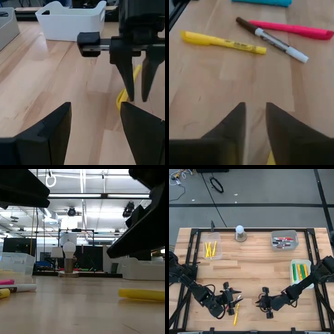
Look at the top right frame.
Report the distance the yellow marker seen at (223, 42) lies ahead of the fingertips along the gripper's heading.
12.6 centimetres
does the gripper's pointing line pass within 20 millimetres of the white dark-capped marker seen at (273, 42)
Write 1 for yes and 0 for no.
0
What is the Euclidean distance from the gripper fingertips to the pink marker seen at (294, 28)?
17.7 centimetres
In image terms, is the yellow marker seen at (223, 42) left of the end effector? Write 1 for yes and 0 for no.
1
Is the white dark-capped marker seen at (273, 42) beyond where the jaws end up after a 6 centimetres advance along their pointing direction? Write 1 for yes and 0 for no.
1
